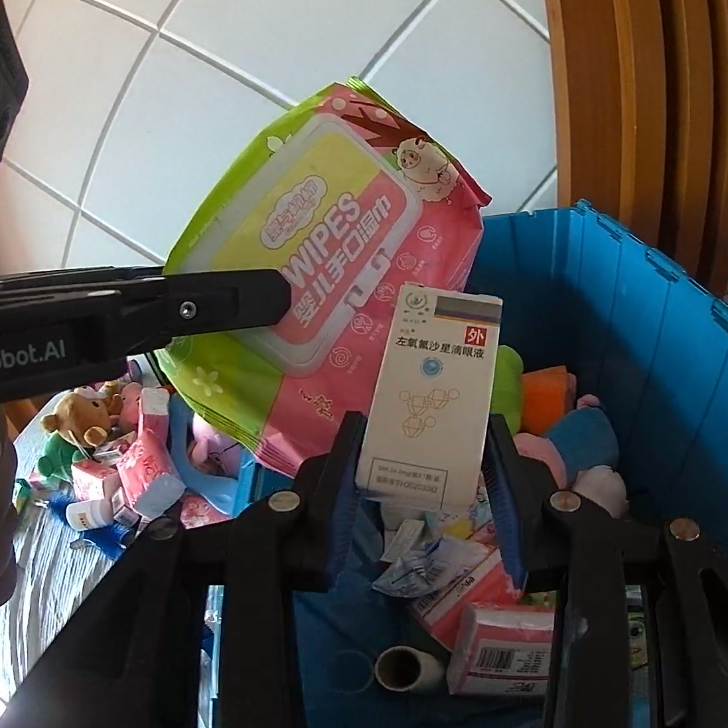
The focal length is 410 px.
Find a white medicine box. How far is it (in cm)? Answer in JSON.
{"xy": [431, 389], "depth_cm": 10.6}
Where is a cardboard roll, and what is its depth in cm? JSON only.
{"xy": [408, 668], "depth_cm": 27.2}
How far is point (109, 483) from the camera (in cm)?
47.2
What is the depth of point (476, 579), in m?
0.335
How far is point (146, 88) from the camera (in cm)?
57.0
